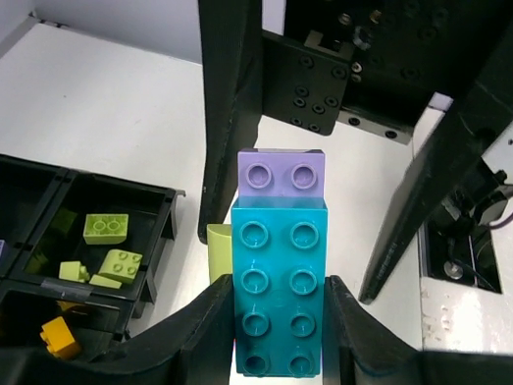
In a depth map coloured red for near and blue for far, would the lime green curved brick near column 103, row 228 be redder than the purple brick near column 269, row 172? no
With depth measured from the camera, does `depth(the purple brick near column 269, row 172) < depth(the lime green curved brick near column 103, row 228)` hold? yes
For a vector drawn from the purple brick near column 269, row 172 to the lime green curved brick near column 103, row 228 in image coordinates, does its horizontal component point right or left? left
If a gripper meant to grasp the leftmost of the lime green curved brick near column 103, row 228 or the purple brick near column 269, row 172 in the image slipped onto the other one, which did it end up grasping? the purple brick
